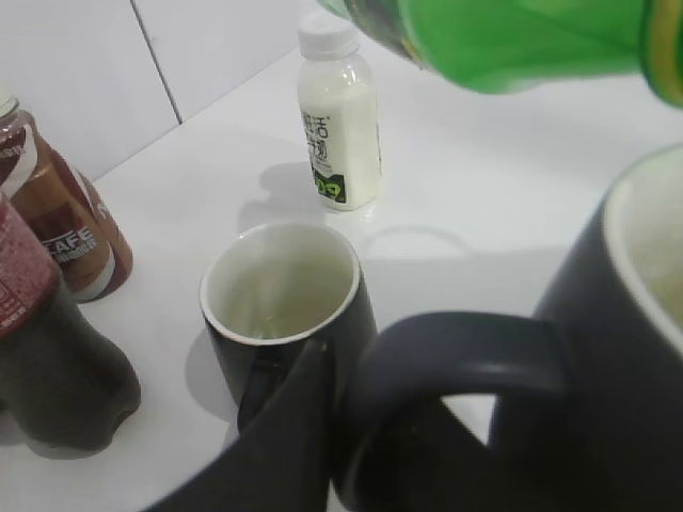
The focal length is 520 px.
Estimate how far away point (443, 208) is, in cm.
39.7
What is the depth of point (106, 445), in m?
0.294
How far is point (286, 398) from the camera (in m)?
0.090
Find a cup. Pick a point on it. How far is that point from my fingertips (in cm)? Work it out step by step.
Where the fingertips would meet: pixel (353, 393), depth: about 12.0 cm
Cup: pixel (285, 288), depth: about 30.9 cm
Ahead = object depth - fingertip depth = 30.9 - 12.0 = 18.9 cm
Right of the fingertips: about -3.6 cm
Down from the fingertips: about -0.6 cm
Straight-line distance = sqrt(ahead^2 + right^2 + down^2) = sqrt(18.9^2 + (-3.6)^2 + (-0.6)^2) = 19.2 cm
